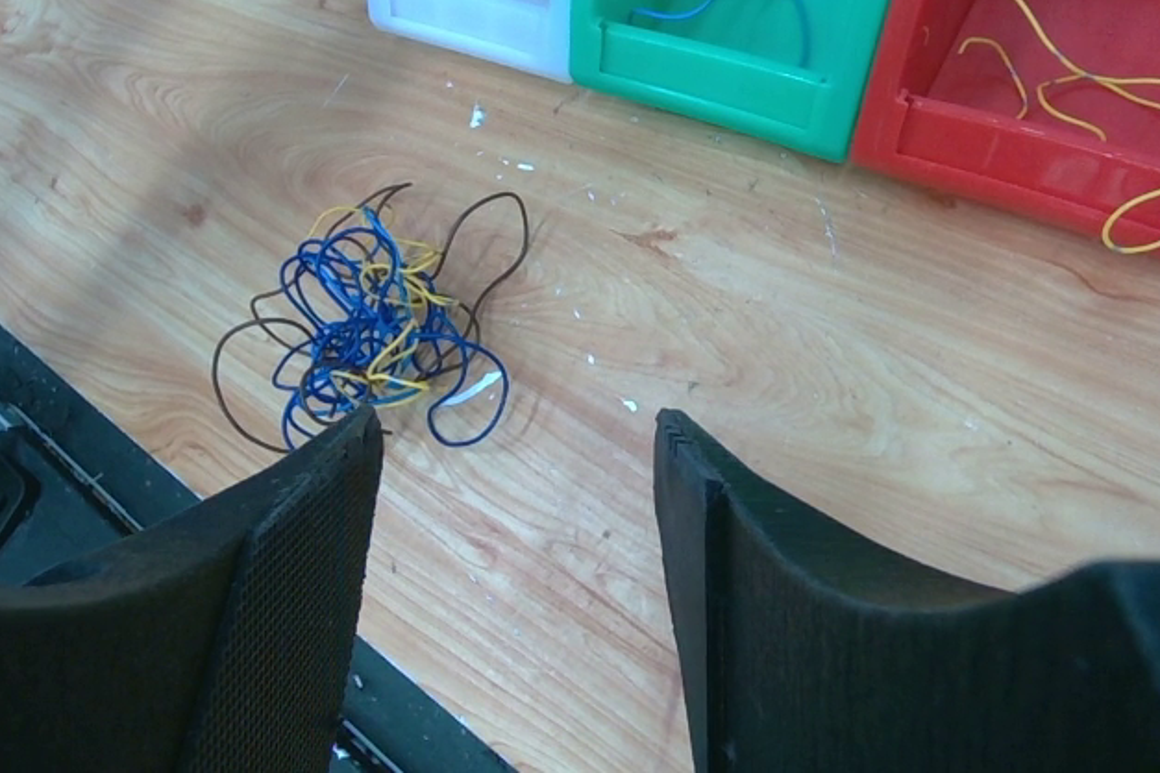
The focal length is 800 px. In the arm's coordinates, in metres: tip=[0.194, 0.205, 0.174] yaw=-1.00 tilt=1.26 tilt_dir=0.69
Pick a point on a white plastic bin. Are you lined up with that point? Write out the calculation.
White plastic bin: at (496, 15)
Spot straight below the gripper: (691, 528)
Gap right in the picture ≈ -0.062 m
Gap up in the picture ≈ 0.216 m
Picture right, in the arm's axes = (cos(yaw), sin(yaw)) = (cos(-1.00), sin(-1.00)) = (0.540, -0.841)
Picture up, in the arm's axes = (-sin(yaw), cos(yaw)) = (0.841, 0.540)
Move = gap right · picture right + gap up · picture up = -0.062 · (0.540, -0.841) + 0.216 · (0.841, 0.540) = (0.148, 0.169) m
Goal = tip + move = (0.194, 0.205) + (0.148, 0.169) = (0.342, 0.374) m
Distance to move = √(0.148² + 0.169²) = 0.225 m
Lined up (within 0.02 m)? 0.225 ≥ 0.02, so no
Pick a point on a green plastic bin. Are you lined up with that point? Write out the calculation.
Green plastic bin: at (713, 69)
Spot straight below the gripper: (691, 528)
Gap right in the picture ≈ 0.028 m
Gap up in the picture ≈ 0.164 m
Picture right, in the arm's axes = (cos(yaw), sin(yaw)) = (cos(-1.00), sin(-1.00)) = (0.540, -0.841)
Picture up, in the arm's axes = (-sin(yaw), cos(yaw)) = (0.841, 0.540)
Move = gap right · picture right + gap up · picture up = 0.028 · (0.540, -0.841) + 0.164 · (0.841, 0.540) = (0.153, 0.065) m
Goal = tip + move = (0.194, 0.205) + (0.153, 0.065) = (0.347, 0.270) m
Distance to move = √(0.153² + 0.065²) = 0.166 m
Lined up (within 0.02 m)? 0.166 ≥ 0.02, so no
